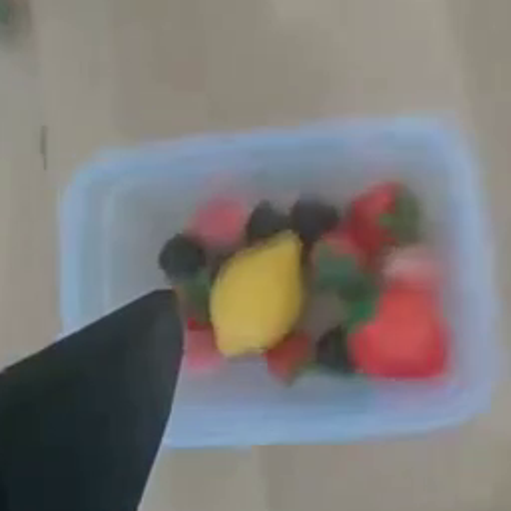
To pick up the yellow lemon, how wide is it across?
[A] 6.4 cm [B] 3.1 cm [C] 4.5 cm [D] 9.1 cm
[C] 4.5 cm
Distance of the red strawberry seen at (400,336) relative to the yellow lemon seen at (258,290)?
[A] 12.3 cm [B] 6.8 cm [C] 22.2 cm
[B] 6.8 cm
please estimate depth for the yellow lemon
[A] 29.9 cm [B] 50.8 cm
[A] 29.9 cm
